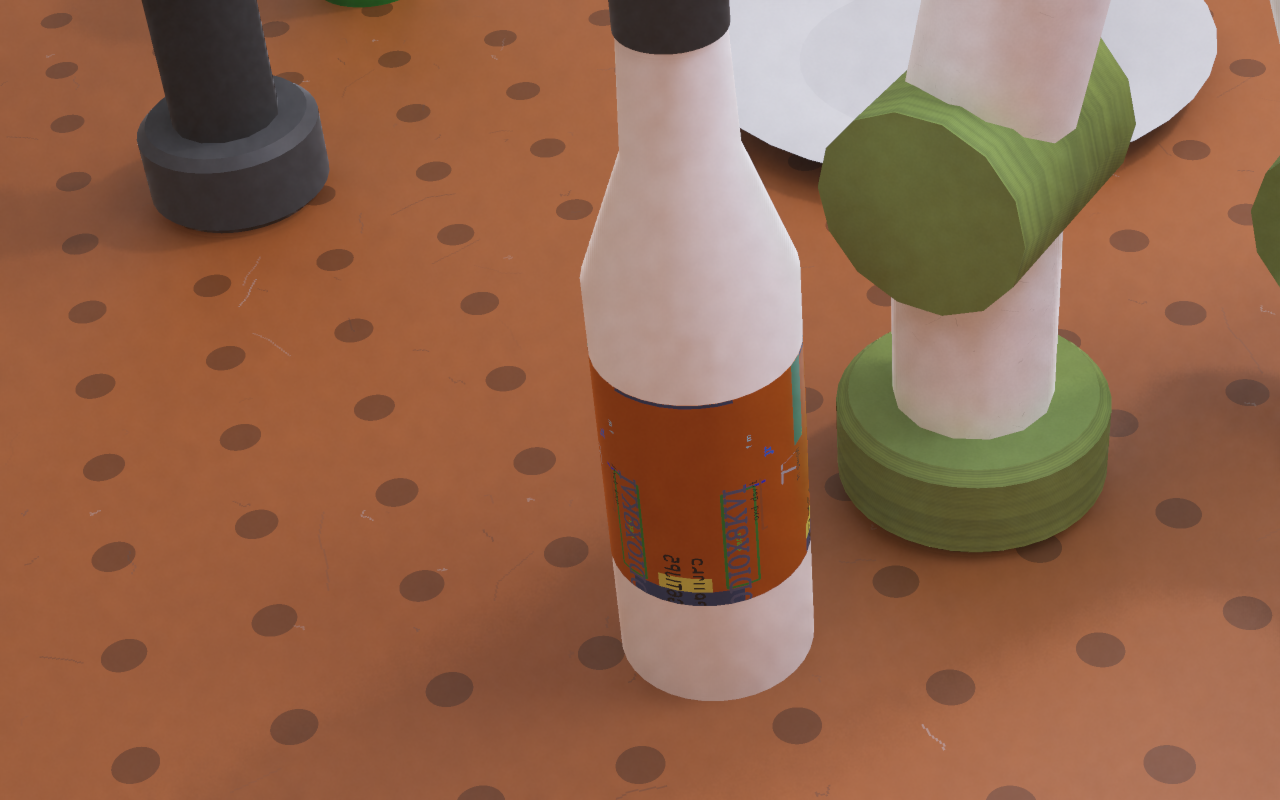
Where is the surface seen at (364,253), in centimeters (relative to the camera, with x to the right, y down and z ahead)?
(-10.8, -5.7, 86.0)

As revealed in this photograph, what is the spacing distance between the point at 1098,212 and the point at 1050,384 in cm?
16.7

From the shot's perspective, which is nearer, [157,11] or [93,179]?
[157,11]

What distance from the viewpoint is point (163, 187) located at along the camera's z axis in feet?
2.857

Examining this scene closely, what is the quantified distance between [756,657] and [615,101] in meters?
0.348

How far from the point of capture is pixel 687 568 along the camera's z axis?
24.75 inches

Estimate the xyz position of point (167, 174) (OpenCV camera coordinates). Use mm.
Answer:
(-185, -88, 864)

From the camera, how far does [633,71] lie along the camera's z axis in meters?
0.547

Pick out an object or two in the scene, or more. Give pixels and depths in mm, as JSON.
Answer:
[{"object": "bottle", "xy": [697, 372], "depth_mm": 583}]

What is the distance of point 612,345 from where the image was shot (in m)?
0.589

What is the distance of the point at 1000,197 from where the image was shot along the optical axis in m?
0.613

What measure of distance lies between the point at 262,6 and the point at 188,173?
0.190 m

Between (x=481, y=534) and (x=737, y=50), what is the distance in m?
0.298

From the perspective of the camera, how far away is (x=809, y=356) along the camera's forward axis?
2.587ft

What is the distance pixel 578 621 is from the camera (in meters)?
0.693

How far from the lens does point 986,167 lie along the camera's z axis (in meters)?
0.609

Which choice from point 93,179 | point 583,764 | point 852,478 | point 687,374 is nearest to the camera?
point 687,374

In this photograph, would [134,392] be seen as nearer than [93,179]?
Yes
